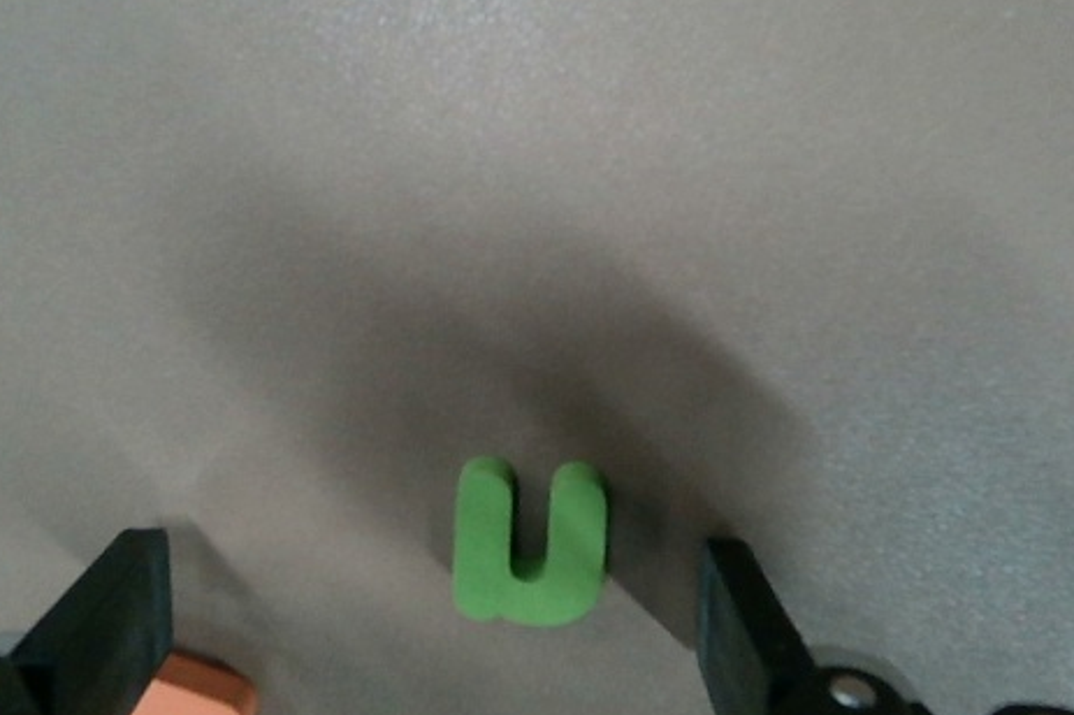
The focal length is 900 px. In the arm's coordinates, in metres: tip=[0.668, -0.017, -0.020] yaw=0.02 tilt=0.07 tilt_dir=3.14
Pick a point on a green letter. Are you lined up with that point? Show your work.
Green letter: pixel (532, 600)
Where the gripper would land: (435, 579)
Gap right in the image ~ 0.018 m
Gap up in the image ~ 0.008 m (measured in the arm's xy plane; from this camera angle, the point appears below the landing spot)
Image right, in the arm's axes = (cos(yaw), sin(yaw)) = (cos(0.02), sin(0.02)) = (1.000, 0.020)
Image up, in the arm's axes = (-sin(yaw), cos(yaw)) = (-0.020, 1.000)
Move = gap right * image right + gap up * image up = 0.018 * (1.000, 0.020) + 0.008 * (-0.020, 1.000) = (0.018, 0.008) m
Target = tip + move = (0.668, -0.017) + (0.018, 0.008) = (0.686, -0.009) m
Length of the move = sqrt(0.018**2 + 0.008**2) = 0.01970 m
Lined up (within 0.02 m)? 0.01970 < 0.02, so yes
